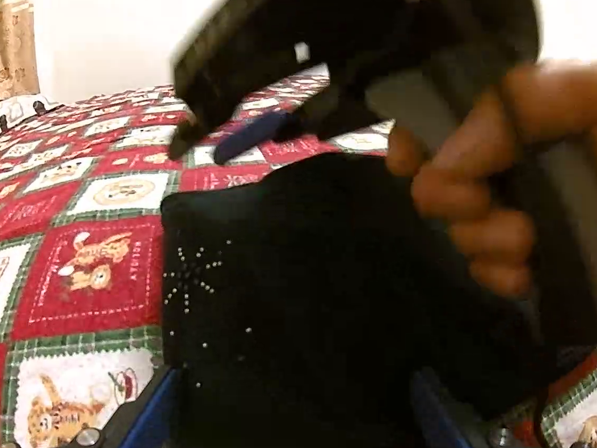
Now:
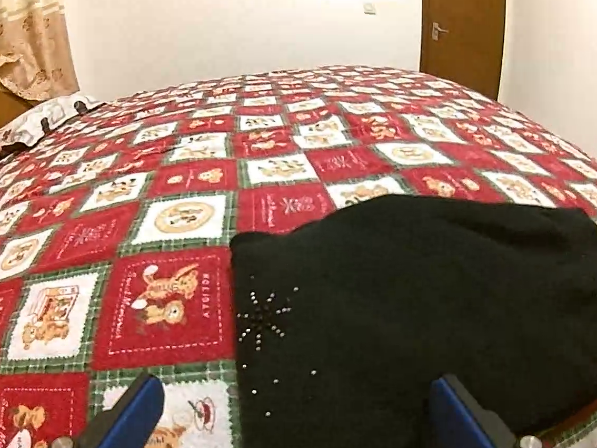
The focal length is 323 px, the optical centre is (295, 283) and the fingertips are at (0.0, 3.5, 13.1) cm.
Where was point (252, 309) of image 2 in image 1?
[179, 266]
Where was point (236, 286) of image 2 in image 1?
[166, 244]
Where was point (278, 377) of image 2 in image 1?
[206, 337]
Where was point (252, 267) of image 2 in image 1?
[182, 224]
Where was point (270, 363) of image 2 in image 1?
[199, 327]
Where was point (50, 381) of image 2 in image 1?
out of view
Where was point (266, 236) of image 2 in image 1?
[199, 195]
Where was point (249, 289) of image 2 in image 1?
[177, 245]
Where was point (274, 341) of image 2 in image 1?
[203, 301]
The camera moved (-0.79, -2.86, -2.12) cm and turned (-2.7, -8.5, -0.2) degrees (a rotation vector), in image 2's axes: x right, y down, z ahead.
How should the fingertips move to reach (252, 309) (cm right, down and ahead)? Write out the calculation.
Match in image 1: (179, 266)
Lens distortion: small
With the camera's turn undone = (179, 266) rotated by (2.7, 8.5, 0.2) degrees = (231, 251)
Shift in y = 251 − 309 = -58 px
Pixels from centre = 251 − 283 = -32 px
Depth = (focal length × move down − pixels from centre × move ahead) ÷ shift = (323 × (-2.86) − (-32) × (-2.12)) ÷ (-58) = (-923.78 − 67.84) ÷ (-58) = -991.62 ÷ (-58) = 17.1 cm
Right of the camera = (x − centre x) × depth ÷ focal length = (252 − 295) × 17.1 ÷ 323 = -2.3 cm
Down from the camera = (y − centre y) × depth ÷ focal length = (309 − 283) × 17.1 ÷ 323 = 1.4 cm
From the fingertips = (right, down, depth) − fingertips = (-2.3, 1.4, 17.1) − (0.0, 3.5, 13.1) = (-2.3, -2.1, 4.0) cm
If I closed now, would that point be between the fingertips? no
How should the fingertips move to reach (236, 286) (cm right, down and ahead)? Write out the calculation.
Match in image 1: (166, 244)
Lens distortion: small
With the camera's turn undone = (166, 244) rotated by (2.7, 8.5, 0.2) degrees = (218, 230)
Shift in y = 230 − 286 = -56 px
Pixels from centre = 230 − 283 = -53 px
Depth = (focal length × move down − pixels from centre × move ahead) ÷ shift = (323 × (-2.86) − (-53) × (-2.12)) ÷ (-56) = (-923.78 − 112.36) ÷ (-56) = -1036.14 ÷ (-56) = 18.5 cm
Right of the camera = (x − centre x) × depth ÷ focal length = (236 − 295) × 18.5 ÷ 323 = -3.4 cm
Down from the camera = (y − centre y) × depth ÷ focal length = (286 − 283) × 18.5 ÷ 323 = 0.2 cm
From the fingertips = (right, down, depth) − fingertips = (-3.4, 0.2, 18.5) − (0.0, 3.5, 13.1) = (-3.4, -3.3, 5.4) cm
If I closed now, would that point be between the fingertips? no
